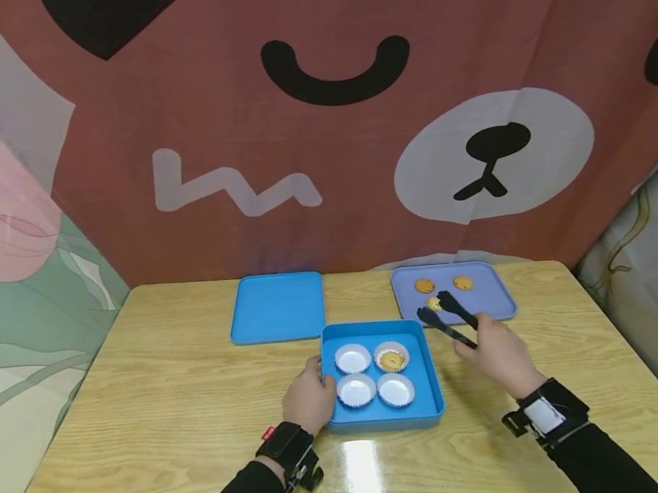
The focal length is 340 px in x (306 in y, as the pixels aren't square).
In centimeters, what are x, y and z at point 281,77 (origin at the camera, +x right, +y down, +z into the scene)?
(-6.1, -24.2, 44.9)

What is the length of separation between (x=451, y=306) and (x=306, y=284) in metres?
0.311

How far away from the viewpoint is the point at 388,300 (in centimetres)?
72.5

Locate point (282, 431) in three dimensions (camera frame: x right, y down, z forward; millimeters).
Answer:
(-61, 270, 451)

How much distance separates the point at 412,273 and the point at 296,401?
1.338ft

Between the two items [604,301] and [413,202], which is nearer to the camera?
[413,202]

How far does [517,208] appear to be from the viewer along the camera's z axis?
25.97 inches

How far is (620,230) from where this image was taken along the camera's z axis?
67.2cm

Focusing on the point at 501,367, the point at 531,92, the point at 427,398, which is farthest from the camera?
the point at 427,398

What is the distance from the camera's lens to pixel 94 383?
0.629 metres

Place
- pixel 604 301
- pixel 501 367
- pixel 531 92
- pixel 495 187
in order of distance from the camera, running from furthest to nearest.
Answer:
pixel 604 301, pixel 495 187, pixel 531 92, pixel 501 367

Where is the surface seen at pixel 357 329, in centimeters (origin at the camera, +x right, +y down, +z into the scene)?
(5.4, 17.2, 63.1)

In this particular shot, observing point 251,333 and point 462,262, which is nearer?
point 251,333

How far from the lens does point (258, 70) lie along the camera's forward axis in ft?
1.466

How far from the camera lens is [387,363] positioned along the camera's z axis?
1.972 ft

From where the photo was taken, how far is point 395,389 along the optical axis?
56.1 centimetres

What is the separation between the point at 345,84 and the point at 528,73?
0.255 meters

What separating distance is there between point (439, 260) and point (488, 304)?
14.9 cm

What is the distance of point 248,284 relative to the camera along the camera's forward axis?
76.0 cm

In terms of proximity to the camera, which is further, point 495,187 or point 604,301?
point 604,301

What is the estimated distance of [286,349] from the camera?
2.135 ft

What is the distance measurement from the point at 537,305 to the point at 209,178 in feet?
2.297

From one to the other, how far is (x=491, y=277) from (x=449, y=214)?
21.2 centimetres
